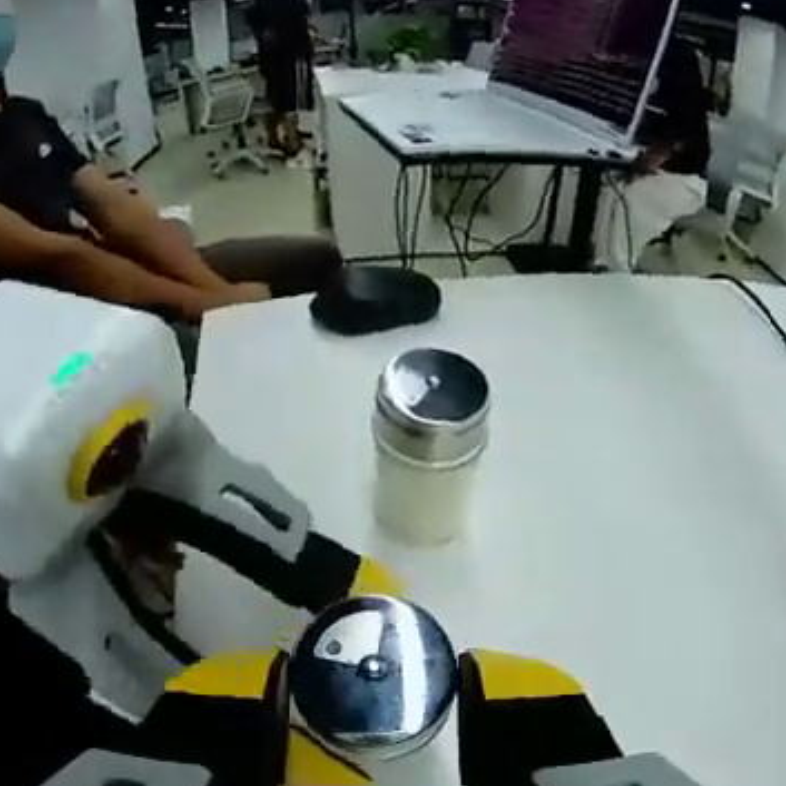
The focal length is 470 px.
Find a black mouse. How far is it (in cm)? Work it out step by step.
Position in the image: (370, 299)
Edge pixels: (312, 300), (439, 300)
Size in pixels = 439 − 312 = 127 px
Physical size ≈ 9.8 cm
Depth = focal length × physical size / size in pixels = 470 × 9.8 / 127 = 36.3 cm
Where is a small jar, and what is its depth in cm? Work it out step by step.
Position in the image: (430, 399)
Edge pixels: (375, 443), (482, 450)
Size in pixels = √((482 − 375)² + (450 − 443)²) = 107 px
Physical size ≈ 4.2 cm
Depth = focal length × physical size / size in pixels = 470 × 4.2 / 107 = 18.4 cm
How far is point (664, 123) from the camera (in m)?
1.201
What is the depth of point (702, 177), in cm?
137.1
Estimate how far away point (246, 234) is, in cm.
214.9
